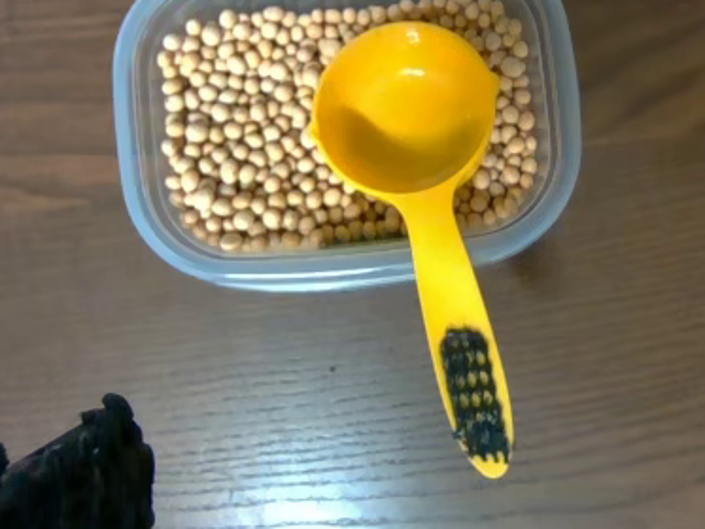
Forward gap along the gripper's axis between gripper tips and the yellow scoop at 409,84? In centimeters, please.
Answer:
15.5
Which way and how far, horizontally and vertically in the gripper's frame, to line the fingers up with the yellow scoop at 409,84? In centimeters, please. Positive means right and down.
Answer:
-0.9, -2.3
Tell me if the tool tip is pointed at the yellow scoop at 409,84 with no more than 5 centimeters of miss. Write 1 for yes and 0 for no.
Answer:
1
